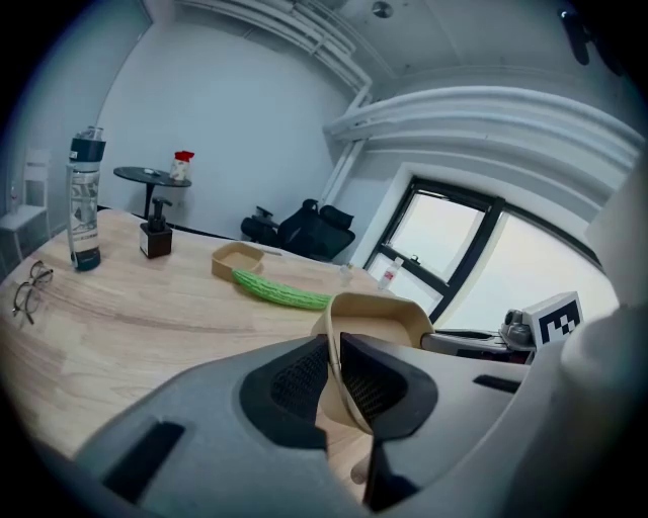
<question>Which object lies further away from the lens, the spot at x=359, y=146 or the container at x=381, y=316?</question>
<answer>the spot at x=359, y=146</answer>
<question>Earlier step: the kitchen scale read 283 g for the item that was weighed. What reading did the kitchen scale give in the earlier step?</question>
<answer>283 g</answer>
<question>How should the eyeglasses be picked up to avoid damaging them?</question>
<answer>Gently by the frame, not the lenses</answer>
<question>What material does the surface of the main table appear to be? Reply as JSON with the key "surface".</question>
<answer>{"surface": "light wood"}</answer>
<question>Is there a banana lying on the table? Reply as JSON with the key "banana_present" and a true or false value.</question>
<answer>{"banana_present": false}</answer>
